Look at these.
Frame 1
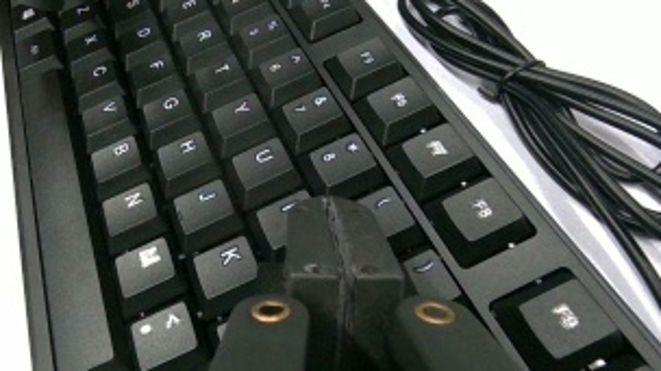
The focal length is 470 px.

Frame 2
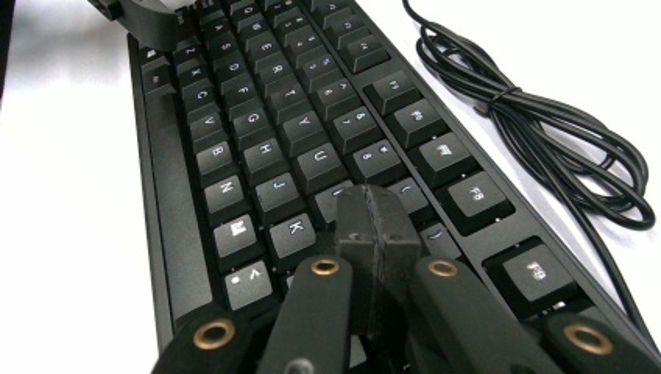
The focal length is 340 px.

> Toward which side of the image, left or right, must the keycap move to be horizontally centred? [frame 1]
left
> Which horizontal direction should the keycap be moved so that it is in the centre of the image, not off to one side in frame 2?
left
